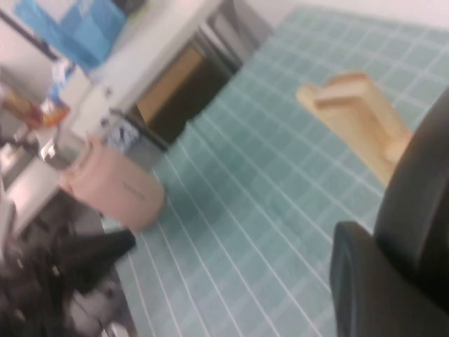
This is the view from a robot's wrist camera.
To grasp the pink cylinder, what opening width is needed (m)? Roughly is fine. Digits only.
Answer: 0.11
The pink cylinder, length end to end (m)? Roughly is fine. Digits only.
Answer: 0.18
